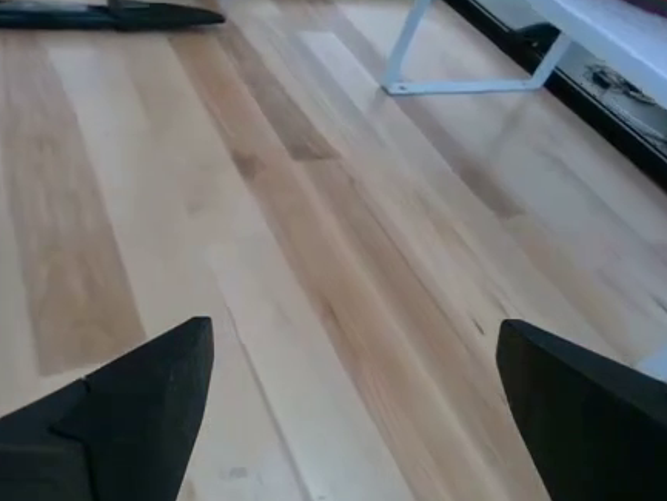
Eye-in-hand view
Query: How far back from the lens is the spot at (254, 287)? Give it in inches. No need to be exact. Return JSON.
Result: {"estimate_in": 11}
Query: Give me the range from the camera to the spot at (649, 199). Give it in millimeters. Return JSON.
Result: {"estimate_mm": 473}
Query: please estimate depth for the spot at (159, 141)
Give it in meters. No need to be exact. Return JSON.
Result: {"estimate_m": 0.32}
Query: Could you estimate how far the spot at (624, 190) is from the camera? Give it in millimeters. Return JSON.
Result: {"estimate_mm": 470}
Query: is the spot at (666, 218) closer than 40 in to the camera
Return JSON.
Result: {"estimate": true}
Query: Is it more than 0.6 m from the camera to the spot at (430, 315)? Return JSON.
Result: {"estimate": false}
